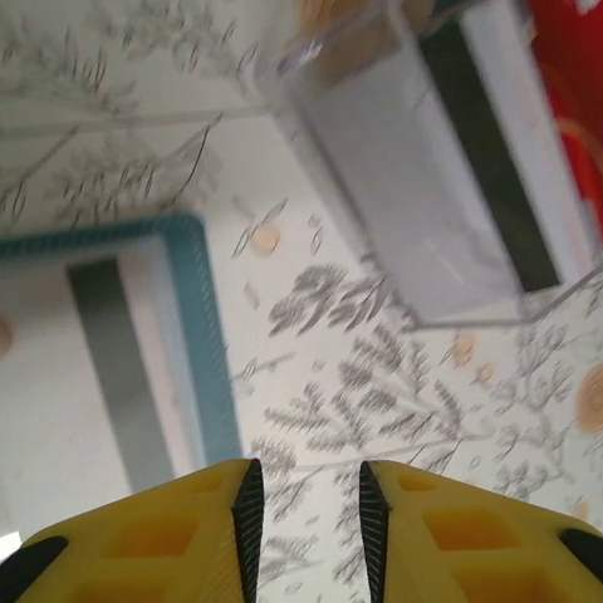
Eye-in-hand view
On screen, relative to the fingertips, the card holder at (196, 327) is higher.
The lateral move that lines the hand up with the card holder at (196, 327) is 3.4 centimeters to the left.
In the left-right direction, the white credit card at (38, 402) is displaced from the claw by 7.0 centimeters to the left.
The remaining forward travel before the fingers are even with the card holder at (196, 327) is 5.7 centimeters.
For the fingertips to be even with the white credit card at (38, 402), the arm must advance 3.2 centimeters.
